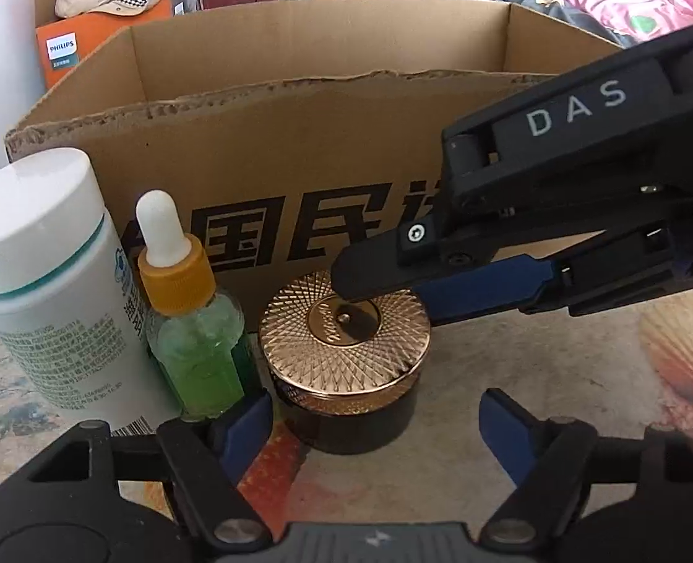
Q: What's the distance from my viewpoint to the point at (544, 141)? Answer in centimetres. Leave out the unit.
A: 8.0
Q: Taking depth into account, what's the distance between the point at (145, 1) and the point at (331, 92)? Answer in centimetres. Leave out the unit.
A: 116.5
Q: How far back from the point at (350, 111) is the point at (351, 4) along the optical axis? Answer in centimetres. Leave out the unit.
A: 16.0
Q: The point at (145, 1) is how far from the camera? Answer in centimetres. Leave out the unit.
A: 94.7
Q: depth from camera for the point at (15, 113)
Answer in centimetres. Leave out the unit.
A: 98.8
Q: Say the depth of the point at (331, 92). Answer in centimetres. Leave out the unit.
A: 13.7
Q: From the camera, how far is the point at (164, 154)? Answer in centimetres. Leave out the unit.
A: 13.9
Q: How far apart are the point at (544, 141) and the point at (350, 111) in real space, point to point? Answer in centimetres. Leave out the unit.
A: 7.9
